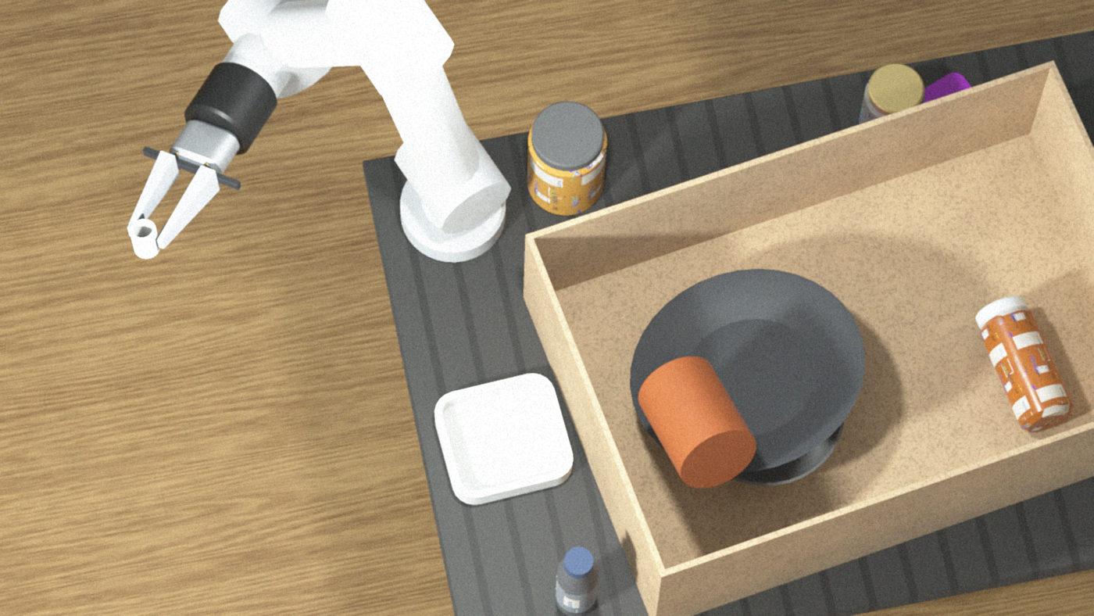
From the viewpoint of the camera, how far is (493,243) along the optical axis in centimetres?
432.2

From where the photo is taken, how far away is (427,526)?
4.843 meters

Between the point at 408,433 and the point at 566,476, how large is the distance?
2.287 ft

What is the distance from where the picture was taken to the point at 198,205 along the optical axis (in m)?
3.940

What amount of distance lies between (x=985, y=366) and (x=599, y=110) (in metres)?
0.933

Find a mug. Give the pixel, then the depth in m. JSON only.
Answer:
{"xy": [696, 422], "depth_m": 4.027}

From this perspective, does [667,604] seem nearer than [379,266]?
Yes

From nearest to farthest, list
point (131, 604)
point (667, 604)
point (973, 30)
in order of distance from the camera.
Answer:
1. point (667, 604)
2. point (131, 604)
3. point (973, 30)

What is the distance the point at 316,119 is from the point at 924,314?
1.054 metres

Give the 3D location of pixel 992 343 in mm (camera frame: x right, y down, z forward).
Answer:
(476, 38, 4243)

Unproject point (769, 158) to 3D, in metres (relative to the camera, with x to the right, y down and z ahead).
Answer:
(0.234, -0.158, 4.188)

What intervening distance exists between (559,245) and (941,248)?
44.1cm

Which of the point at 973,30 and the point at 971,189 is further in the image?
the point at 973,30

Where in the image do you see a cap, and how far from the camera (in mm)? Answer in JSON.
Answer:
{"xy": [144, 238], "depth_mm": 3895}

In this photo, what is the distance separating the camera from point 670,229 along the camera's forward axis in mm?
4264

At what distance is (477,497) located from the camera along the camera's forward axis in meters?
4.195

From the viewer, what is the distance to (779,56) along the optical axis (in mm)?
5094

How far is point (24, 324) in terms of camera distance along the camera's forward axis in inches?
194.29

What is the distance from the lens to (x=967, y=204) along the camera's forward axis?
14.285 ft
